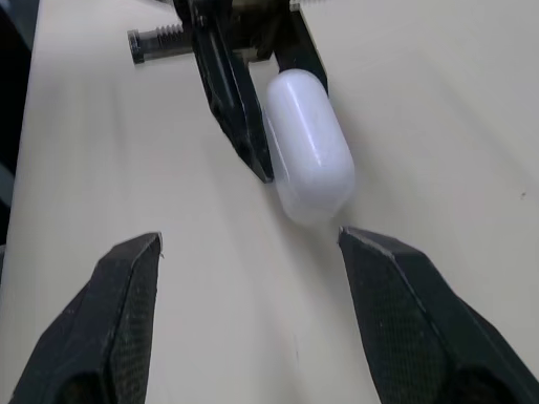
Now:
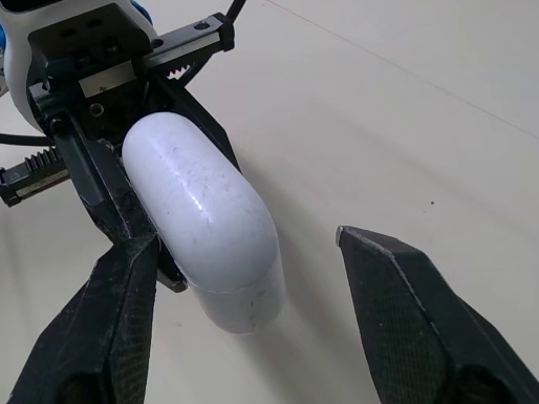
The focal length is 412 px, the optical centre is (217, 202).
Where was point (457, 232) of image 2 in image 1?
[522, 202]
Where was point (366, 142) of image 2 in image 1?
[466, 92]
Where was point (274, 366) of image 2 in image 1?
[316, 267]
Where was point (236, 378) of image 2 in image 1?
[282, 266]
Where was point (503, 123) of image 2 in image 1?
out of view
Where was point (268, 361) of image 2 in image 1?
[313, 261]
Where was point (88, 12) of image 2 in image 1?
out of view
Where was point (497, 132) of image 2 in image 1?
out of view
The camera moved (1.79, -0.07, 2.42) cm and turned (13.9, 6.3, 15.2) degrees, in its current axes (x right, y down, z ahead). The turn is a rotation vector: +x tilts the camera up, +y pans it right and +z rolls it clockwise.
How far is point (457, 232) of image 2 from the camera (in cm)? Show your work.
Same point in image 1: (522, 202)
Lens distortion: small
With the camera's turn undone = (522, 202) rotated by (-13.9, -6.3, -15.2) degrees = (462, 229)
Shift in x = 462 - 457 = 5 px, too small to triangulate
Estimated depth: about 21.4 cm
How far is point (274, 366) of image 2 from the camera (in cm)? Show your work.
Same point in image 1: (316, 267)
Lens distortion: small
With the camera's turn undone = (316, 267) rotated by (-13.9, -6.3, -15.2) degrees = (302, 347)
Shift in x = 302 - 274 = 28 px
Pixels from centre = 302 - 217 = 85 px
Depth = (focal length * move right - pixels from centre * move ahead) / shift = (412 * 1.79 - 85 * 2.42) / 28 = (737.48 - 205.7) / 28 = 531.78 / 28 = 19.0 cm
